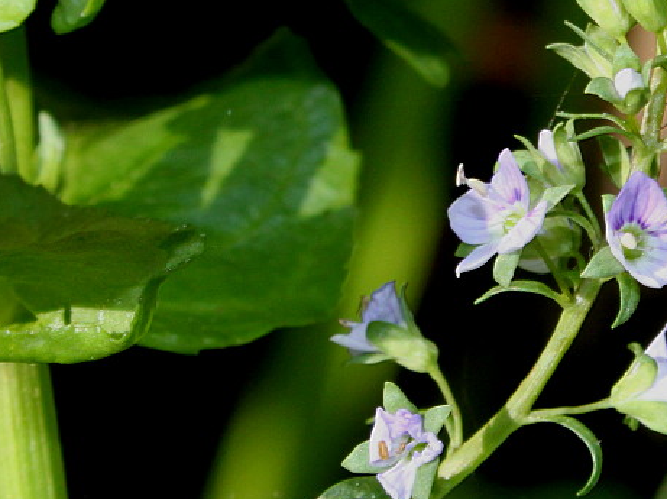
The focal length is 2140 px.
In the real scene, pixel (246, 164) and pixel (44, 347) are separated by 3.6 cm, point to point.
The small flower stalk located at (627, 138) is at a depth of 10.0 cm.
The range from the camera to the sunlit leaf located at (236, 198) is 12.5 cm.
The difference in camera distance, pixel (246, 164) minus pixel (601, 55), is 3.0 cm.
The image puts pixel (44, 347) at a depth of 9.4 cm.
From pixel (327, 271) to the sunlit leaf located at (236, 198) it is 0.7 cm.
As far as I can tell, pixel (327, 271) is 12.2 cm from the camera.
